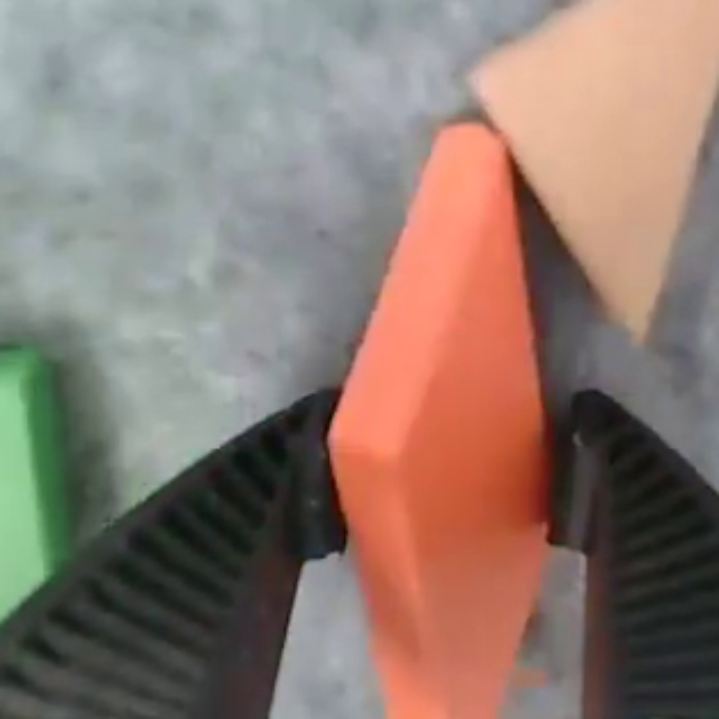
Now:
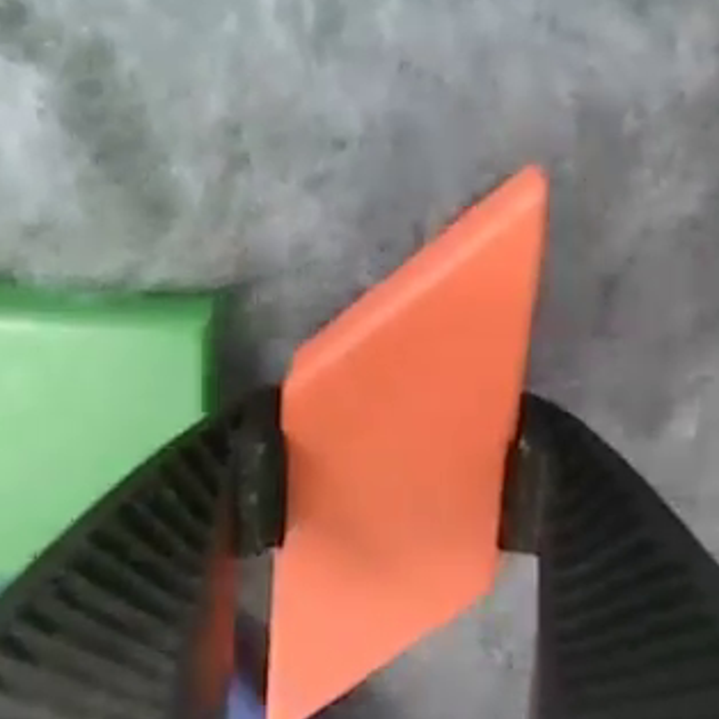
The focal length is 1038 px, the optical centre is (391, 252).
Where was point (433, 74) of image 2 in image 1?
[167, 117]
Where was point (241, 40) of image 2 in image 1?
out of view
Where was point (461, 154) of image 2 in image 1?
[208, 197]
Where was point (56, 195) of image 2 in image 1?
out of view
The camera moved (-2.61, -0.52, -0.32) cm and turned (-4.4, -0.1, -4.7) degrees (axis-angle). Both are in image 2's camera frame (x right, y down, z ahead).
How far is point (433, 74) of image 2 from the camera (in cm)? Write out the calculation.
Match in image 1: (167, 117)
Lens distortion: small
Corrected for the turn = (167, 117) rotated by (4.4, 0.1, 4.7) degrees = (181, 17)
Parallax in x = 181 - 433 = -252 px
Pixels from centre = 181 - 391 = -210 px
Depth = (focal length · move right - pixels from centre · move ahead) / parallax = (1038 · (-2.61) - (-210) · (-0.32)) / (-252) = (-2709.18 - 67.2) / (-252) = -2776.38 / (-252) = 11.0 cm
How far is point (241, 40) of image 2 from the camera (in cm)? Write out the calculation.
Match in image 1: out of view, so can't triangulate
Estimated depth ≈ 10.9 cm
